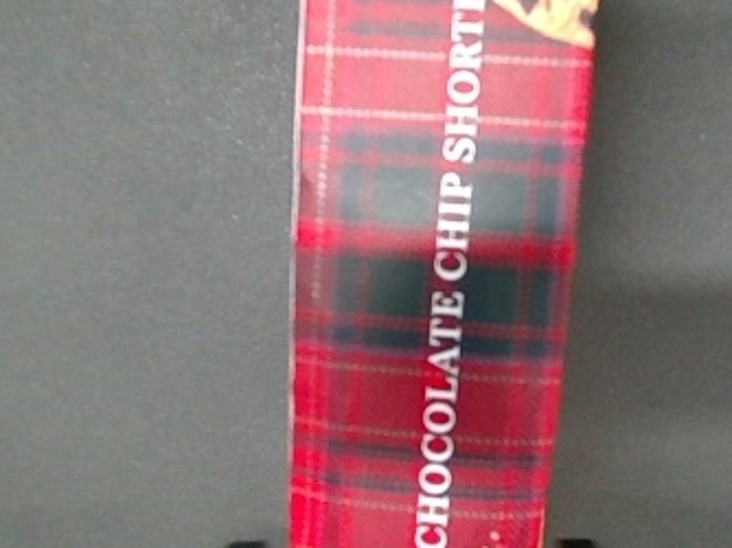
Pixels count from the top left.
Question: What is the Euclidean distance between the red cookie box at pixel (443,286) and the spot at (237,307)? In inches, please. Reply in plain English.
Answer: Straight-line distance, the red cookie box at pixel (443,286) to the spot at (237,307): 3.6 in.

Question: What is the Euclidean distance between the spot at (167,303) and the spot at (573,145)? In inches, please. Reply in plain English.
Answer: Straight-line distance, the spot at (167,303) to the spot at (573,145): 4.6 in.

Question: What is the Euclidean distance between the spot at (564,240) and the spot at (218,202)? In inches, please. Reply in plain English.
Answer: Straight-line distance, the spot at (564,240) to the spot at (218,202): 4.0 in.

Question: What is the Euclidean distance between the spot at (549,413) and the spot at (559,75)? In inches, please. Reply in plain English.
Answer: Straight-line distance, the spot at (549,413) to the spot at (559,75): 1.8 in.

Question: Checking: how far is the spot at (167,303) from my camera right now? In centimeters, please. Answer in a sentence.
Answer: The distance from the camera to the spot at (167,303) is 19.9 cm.

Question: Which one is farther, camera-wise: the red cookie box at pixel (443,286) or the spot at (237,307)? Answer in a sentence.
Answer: From the camera's viewpoint, the farther of the red cookie box at pixel (443,286) and the spot at (237,307) is the spot at (237,307).

